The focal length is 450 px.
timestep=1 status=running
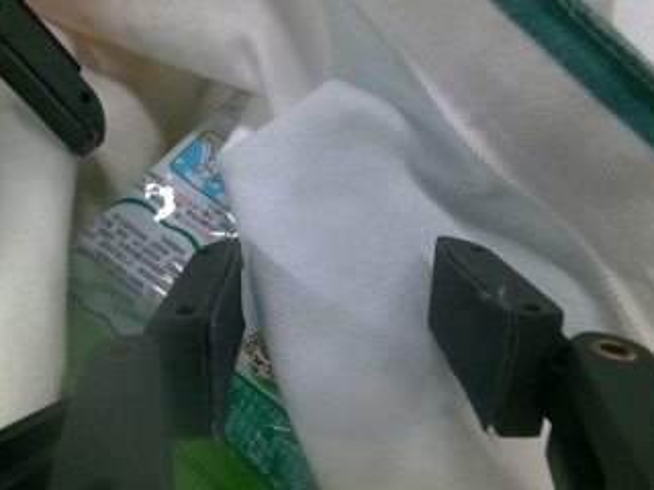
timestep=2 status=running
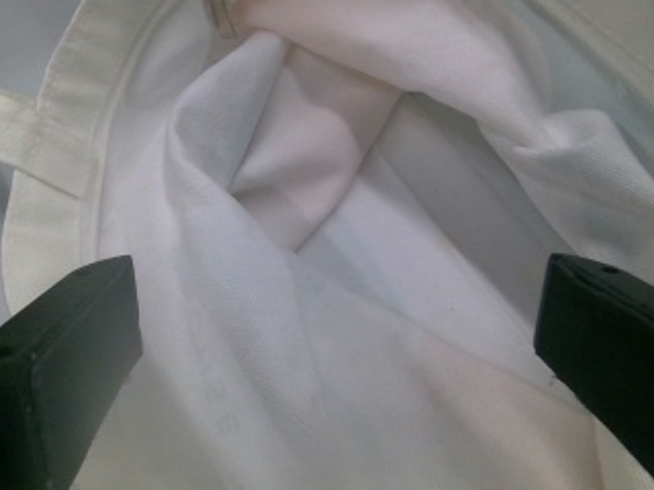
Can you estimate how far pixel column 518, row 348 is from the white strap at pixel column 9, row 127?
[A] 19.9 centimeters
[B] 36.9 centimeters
[A] 19.9 centimeters
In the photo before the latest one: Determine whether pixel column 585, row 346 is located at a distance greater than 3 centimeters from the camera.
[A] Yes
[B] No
[A] Yes
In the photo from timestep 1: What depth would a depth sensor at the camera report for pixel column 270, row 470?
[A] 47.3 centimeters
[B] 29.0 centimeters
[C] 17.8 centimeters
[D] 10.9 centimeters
[D] 10.9 centimeters
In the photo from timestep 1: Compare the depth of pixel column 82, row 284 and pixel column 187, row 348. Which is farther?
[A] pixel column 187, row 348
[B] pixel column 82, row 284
[B] pixel column 82, row 284
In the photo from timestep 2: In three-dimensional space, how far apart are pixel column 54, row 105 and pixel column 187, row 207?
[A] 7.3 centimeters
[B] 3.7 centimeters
[A] 7.3 centimeters
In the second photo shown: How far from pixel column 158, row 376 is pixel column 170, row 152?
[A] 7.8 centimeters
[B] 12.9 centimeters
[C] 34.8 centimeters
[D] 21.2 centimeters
[A] 7.8 centimeters
